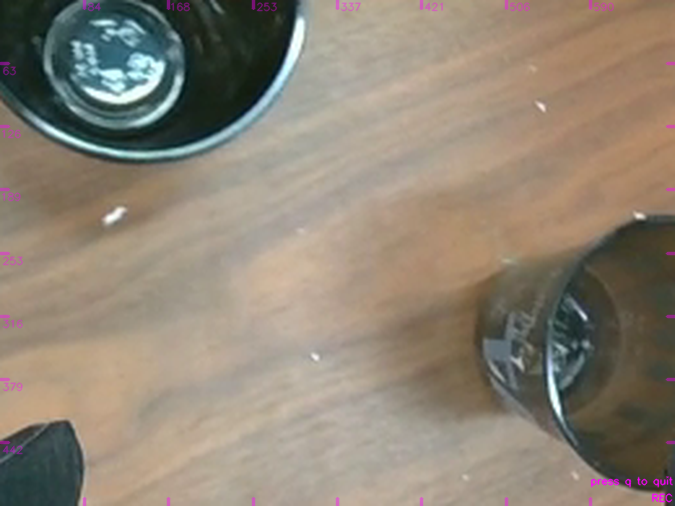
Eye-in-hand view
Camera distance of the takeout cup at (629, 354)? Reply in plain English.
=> 0.393 meters, roughly.
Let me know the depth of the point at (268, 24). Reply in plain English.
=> Looks like 0.294 meters.
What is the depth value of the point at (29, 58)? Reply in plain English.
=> Approximately 0.334 meters.
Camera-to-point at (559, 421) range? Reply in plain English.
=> Looks like 0.315 meters.
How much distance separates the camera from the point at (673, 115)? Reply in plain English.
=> The camera is 0.425 meters from the point at (673, 115).
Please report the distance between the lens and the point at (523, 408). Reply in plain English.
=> Depth: 0.358 meters.
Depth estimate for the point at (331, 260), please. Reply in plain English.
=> The point at (331, 260) sits about 0.384 meters away.
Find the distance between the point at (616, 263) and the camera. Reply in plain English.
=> 0.373 meters.
